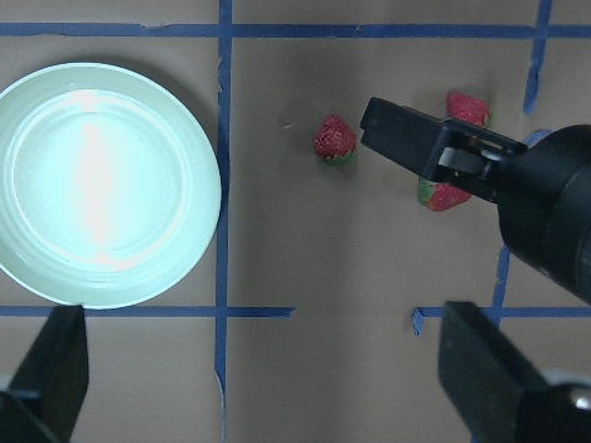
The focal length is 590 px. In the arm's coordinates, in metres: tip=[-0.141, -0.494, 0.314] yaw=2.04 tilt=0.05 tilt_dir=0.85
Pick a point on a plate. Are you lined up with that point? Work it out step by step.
Plate: pixel (92, 178)
Going straight down, the gripper lands at: (235, 125)
Offset right in the image ≈ -0.114 m
Offset up in the image ≈ -0.039 m
Image right, in the arm's axes = (cos(yaw), sin(yaw)) = (cos(2.04), sin(2.04)) = (-0.452, 0.892)
Image up, in the arm's axes = (-sin(yaw), cos(yaw)) = (-0.892, -0.452)
Move = offset right × image right + offset up × image up = -0.114 × (-0.452, 0.892) + (-0.039) × (-0.892, -0.452) = (0.086, -0.084) m
New position = tip + move = (-0.141, -0.494) + (0.086, -0.084) = (-0.055, -0.578) m
Length of the move = √(0.086² + (-0.084)²) = 0.120 m
Lined up (within 0.02 m)? 0.120 ≥ 0.02, so no
